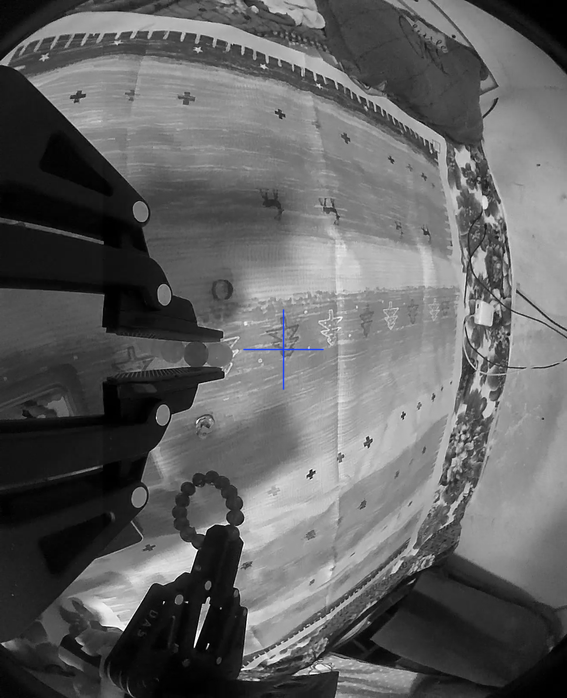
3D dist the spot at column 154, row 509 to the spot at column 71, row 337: 187 mm
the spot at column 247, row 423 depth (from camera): 272 mm
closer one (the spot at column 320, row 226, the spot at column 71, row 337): the spot at column 71, row 337
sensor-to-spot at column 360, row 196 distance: 308 mm
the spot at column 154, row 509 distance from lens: 223 mm
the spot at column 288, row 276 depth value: 269 mm
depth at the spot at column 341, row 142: 279 mm
